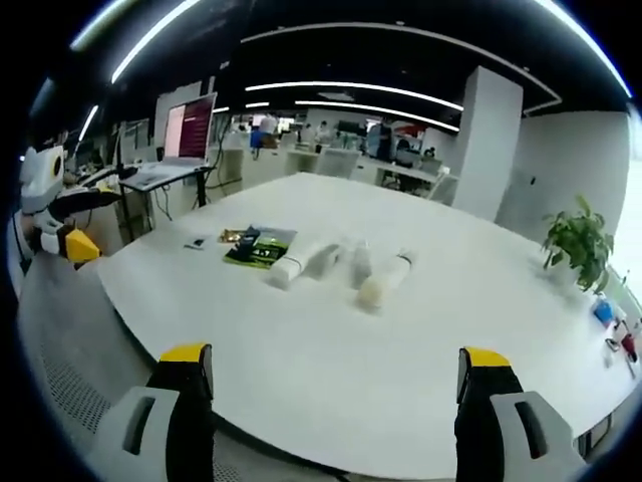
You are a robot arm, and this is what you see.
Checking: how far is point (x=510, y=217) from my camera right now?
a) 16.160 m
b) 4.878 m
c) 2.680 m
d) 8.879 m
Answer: c
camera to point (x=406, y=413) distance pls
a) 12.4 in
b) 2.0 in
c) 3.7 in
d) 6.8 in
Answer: d
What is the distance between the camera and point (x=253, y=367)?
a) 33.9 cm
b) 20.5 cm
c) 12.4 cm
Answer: b
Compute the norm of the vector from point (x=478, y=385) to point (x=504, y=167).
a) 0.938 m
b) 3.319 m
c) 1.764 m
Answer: b
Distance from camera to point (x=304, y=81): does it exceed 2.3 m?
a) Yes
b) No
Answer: a
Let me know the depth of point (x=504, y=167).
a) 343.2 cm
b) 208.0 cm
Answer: b
